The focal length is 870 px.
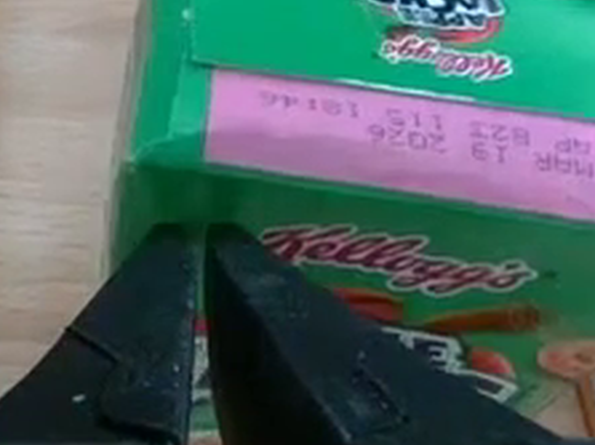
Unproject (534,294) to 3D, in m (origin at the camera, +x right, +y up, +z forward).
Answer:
(0.029, -0.009, 0.120)

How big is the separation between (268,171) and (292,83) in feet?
0.040

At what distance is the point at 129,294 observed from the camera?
0.085 m

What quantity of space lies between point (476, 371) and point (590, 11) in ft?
0.172

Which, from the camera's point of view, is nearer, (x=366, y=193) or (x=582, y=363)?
(x=366, y=193)

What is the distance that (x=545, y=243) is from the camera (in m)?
0.111

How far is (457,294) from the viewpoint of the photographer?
12.0 cm

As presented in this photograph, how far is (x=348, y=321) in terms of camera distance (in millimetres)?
83

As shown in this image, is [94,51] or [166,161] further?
[94,51]

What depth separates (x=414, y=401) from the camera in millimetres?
70

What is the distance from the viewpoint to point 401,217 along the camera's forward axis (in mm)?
107

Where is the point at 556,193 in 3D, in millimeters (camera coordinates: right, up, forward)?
(29, 4, 109)

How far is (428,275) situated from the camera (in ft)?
0.384

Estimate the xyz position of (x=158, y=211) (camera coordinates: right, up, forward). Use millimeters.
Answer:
(-17, 1, 105)

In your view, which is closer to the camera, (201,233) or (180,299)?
(180,299)

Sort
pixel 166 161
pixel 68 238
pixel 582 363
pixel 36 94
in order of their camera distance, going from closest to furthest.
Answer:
pixel 166 161, pixel 582 363, pixel 68 238, pixel 36 94

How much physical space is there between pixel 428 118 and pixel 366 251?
0.059 ft

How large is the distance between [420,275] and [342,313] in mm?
34

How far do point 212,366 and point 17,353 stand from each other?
0.121 meters

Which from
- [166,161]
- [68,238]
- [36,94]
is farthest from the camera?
[36,94]

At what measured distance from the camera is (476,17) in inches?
4.74

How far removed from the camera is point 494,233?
110 millimetres
